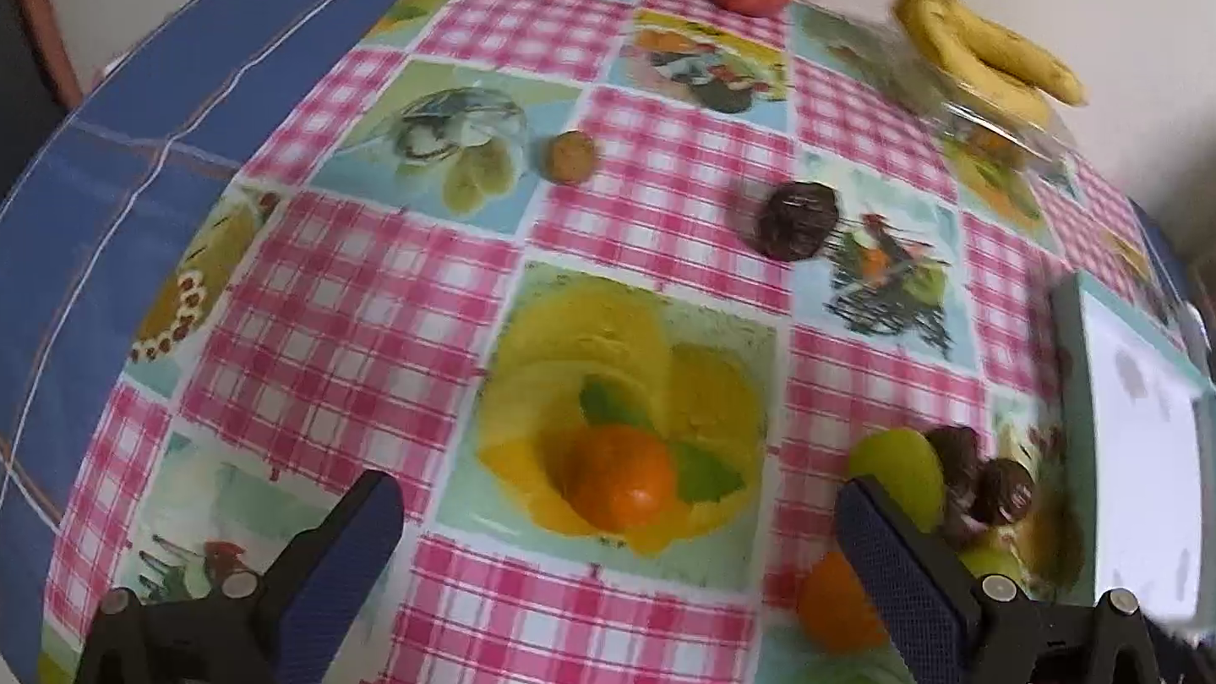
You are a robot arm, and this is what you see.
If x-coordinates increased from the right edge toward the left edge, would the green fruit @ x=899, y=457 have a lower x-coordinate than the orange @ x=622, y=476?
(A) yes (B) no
A
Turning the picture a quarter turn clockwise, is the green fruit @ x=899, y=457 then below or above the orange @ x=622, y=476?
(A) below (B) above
A
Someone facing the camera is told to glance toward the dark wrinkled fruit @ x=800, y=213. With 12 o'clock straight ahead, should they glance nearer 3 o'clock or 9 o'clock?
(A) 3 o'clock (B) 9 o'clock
B
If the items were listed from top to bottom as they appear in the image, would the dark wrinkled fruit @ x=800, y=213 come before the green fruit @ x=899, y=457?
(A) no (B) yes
B
